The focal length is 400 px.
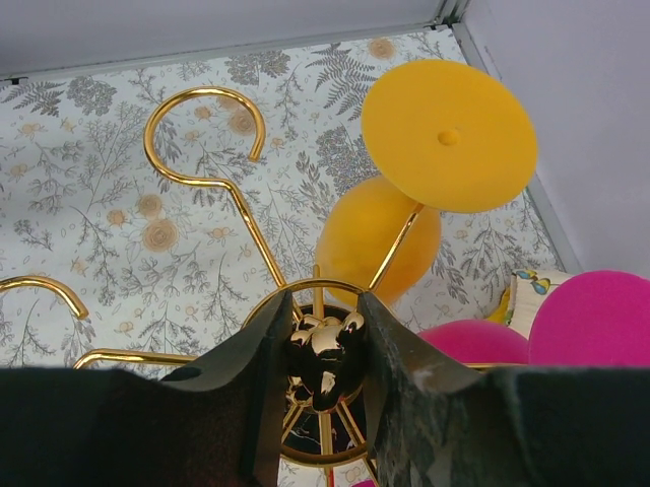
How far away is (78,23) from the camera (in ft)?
1.668

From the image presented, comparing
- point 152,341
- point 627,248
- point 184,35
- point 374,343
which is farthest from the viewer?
point 184,35

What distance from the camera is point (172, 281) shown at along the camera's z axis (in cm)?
44.0

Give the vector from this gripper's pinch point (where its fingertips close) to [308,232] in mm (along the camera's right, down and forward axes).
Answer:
(-24, -37, 326)

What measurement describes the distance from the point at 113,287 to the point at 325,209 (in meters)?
0.255

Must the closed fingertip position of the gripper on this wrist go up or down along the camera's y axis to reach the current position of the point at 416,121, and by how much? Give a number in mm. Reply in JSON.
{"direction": "up", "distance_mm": 71}

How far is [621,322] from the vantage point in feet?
0.503

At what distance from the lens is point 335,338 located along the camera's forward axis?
0.114 meters

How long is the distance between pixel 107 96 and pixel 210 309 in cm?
31.4

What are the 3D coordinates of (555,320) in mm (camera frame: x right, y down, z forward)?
(89, 28, 154)

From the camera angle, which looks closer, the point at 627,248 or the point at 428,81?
the point at 428,81

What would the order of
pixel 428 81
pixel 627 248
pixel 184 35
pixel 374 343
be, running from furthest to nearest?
pixel 184 35, pixel 627 248, pixel 428 81, pixel 374 343

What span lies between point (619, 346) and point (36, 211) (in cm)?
54.2

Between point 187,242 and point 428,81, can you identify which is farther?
point 187,242

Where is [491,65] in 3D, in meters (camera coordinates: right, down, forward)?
(0.244, -0.275, 0.593)

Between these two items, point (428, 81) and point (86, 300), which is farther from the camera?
point (86, 300)

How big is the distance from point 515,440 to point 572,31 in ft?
1.843

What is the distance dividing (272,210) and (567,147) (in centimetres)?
37.7

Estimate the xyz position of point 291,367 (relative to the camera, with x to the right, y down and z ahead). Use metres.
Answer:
(-0.011, 0.035, 0.118)

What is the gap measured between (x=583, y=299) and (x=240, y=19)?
0.578 metres

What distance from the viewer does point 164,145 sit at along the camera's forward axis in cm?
49.2

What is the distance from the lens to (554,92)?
0.495 m

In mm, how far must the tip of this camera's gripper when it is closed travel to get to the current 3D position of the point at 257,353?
64

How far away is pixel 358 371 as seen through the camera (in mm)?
116

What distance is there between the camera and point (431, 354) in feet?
0.280

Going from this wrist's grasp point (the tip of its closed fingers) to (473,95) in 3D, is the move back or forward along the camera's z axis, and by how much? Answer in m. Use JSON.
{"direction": "forward", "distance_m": 0.025}

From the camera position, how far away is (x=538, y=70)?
0.511 m
